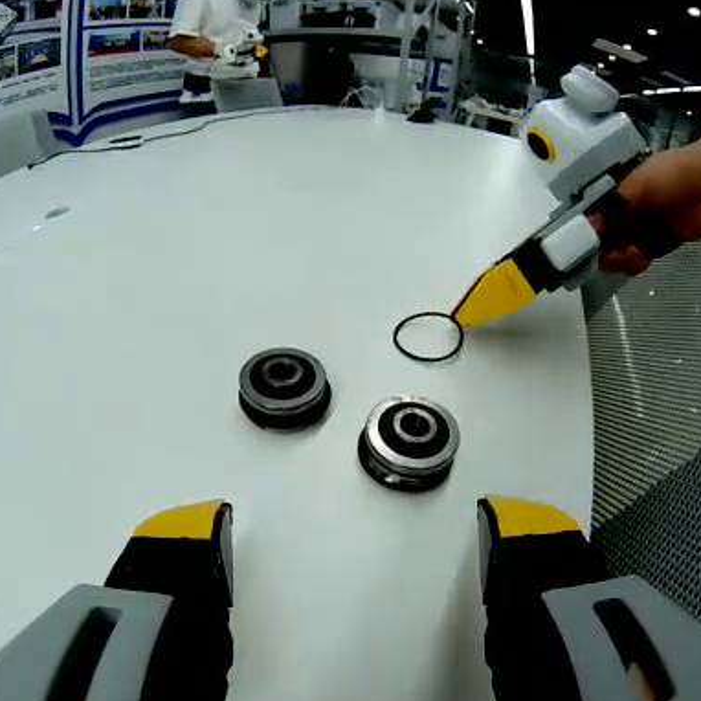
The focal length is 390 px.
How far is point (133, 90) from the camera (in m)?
1.814
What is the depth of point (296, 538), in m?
0.133
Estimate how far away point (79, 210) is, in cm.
39.9
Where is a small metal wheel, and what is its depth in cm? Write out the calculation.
Position in the image: (408, 441)
Endpoints: (364, 428), (453, 458)
Apparent size = √((453 - 364)² + (458 - 428)²) = 94 px
Actual size ≈ 3.9 cm
Depth = focal length × actual size / apparent size = 390 × 3.9 / 94 = 16.2 cm
